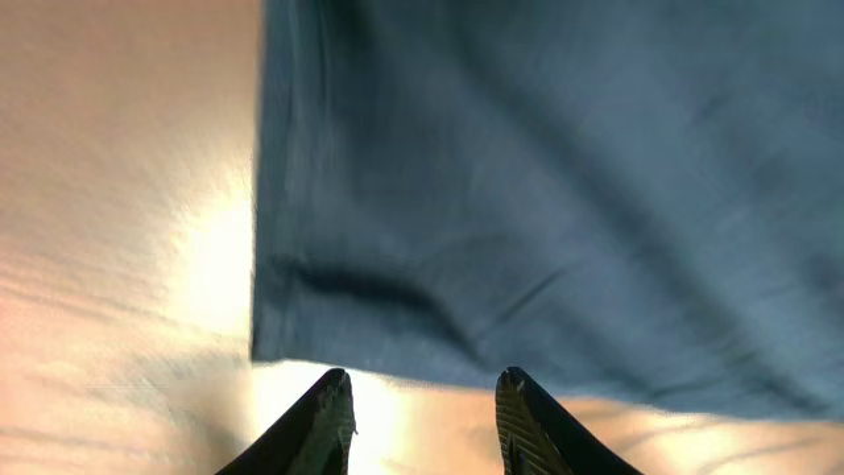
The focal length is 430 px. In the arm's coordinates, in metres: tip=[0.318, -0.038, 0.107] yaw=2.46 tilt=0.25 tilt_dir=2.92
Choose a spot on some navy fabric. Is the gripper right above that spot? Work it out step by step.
Navy fabric: pixel (551, 170)
Spot straight below the gripper: (369, 226)
Offset right in the picture ≈ 0.091 m
Offset up in the picture ≈ 0.023 m
Picture right, in the arm's axes = (cos(yaw), sin(yaw)) = (cos(2.46), sin(2.46)) = (-0.777, 0.630)
Picture up, in the arm's axes = (-sin(yaw), cos(yaw)) = (-0.630, -0.777)
Move = offset right · picture right + offset up · picture up = 0.091 · (-0.777, 0.630) + 0.023 · (-0.630, -0.777) = (-0.085, 0.039) m
New position = tip + move = (0.318, -0.038) + (-0.085, 0.039) = (0.233, 0.001) m
Length of the move = √((-0.085)² + 0.039²) = 0.094 m
Lined up (within 0.02 m)? 0.094 ≥ 0.02, so no
